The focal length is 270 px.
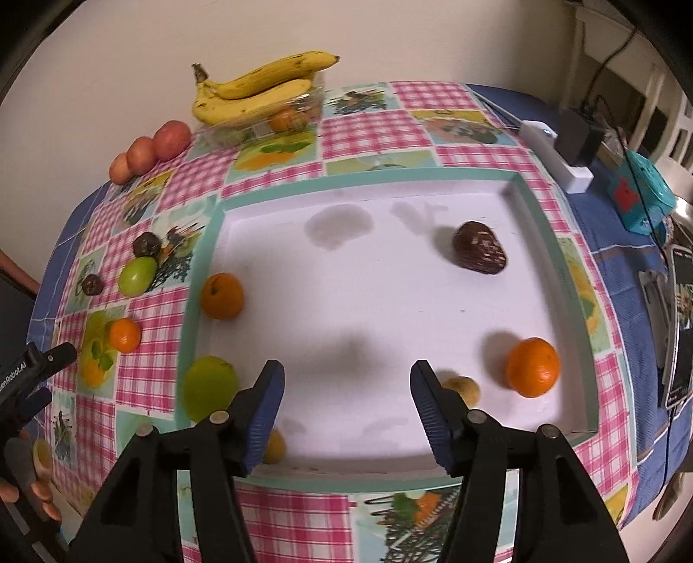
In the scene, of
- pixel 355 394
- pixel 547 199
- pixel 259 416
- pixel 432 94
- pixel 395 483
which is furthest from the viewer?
pixel 432 94

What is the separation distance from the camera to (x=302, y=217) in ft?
0.764

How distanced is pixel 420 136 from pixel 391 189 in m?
0.104

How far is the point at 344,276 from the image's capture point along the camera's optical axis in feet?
0.663

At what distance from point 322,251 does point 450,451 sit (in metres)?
0.178

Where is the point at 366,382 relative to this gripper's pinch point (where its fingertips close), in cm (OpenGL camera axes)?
(1.2, -1.9, -3.9)

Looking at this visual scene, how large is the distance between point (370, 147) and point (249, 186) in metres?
0.140

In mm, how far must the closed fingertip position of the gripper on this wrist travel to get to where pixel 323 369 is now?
50

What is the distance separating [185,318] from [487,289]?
0.756 feet

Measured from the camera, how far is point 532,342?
0.438 ft

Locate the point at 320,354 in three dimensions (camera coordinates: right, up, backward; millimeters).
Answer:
(-17, -39, -180)

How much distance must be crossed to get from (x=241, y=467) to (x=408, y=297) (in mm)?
155

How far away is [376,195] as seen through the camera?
0.743 ft

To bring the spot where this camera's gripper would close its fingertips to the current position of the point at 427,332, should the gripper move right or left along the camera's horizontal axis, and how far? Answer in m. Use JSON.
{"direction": "right", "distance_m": 0.055}

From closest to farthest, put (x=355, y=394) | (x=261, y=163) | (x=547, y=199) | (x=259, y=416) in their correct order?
(x=259, y=416)
(x=355, y=394)
(x=547, y=199)
(x=261, y=163)

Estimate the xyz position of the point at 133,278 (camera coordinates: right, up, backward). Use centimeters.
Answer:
(-22.2, 2.0, -21.3)

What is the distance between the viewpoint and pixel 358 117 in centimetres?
30.5

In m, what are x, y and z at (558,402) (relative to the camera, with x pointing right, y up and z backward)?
(0.154, -0.076, -0.135)

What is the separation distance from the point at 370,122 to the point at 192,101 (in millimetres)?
363

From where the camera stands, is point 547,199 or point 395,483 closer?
point 395,483

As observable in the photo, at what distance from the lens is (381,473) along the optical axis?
0.466 ft

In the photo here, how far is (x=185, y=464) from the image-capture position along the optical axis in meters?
0.061

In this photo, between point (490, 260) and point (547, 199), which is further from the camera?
point (547, 199)

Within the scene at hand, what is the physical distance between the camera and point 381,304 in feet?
0.618

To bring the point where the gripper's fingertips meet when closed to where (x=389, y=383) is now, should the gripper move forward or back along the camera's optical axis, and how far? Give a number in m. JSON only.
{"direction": "forward", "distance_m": 0.036}

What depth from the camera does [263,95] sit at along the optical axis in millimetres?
258
